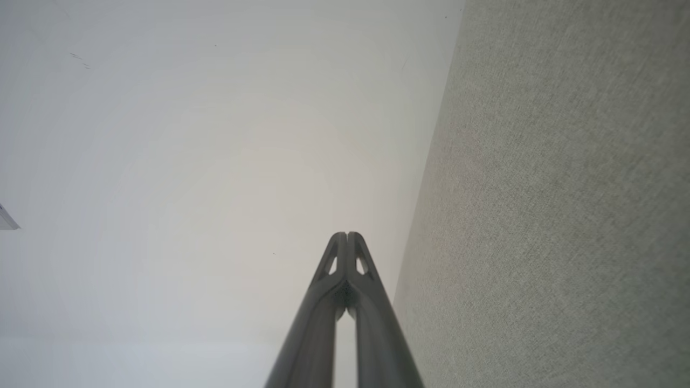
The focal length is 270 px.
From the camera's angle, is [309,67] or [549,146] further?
[309,67]

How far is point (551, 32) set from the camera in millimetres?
152

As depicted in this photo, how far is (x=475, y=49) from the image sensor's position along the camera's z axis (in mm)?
247

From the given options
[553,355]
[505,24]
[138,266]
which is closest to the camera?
[553,355]

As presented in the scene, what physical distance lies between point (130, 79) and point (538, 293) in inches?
26.37

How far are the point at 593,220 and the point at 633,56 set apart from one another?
0.251ft

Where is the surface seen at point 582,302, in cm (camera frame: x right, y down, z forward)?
(12.6, 5.7, 13.4)

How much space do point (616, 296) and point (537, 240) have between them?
0.05m

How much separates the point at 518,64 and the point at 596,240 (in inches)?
5.02

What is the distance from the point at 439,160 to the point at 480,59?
0.12 meters

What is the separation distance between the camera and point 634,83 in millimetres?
107

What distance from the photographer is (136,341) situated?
0.85 metres

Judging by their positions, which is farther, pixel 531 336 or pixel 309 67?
pixel 309 67

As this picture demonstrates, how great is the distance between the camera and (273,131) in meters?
0.56

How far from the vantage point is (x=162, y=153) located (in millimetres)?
558

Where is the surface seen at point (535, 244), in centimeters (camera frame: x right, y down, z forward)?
(12.3, 3.2, 16.7)

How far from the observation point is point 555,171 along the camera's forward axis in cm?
15.1

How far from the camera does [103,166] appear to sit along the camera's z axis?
1.829 ft

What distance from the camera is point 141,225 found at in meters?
0.64

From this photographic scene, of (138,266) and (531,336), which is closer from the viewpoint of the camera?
(531,336)

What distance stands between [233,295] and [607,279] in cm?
85.5

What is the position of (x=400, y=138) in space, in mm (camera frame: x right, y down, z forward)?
(126, -126, 592)

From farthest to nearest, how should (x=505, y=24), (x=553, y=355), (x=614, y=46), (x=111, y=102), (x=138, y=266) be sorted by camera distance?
1. (x=138, y=266)
2. (x=111, y=102)
3. (x=505, y=24)
4. (x=553, y=355)
5. (x=614, y=46)
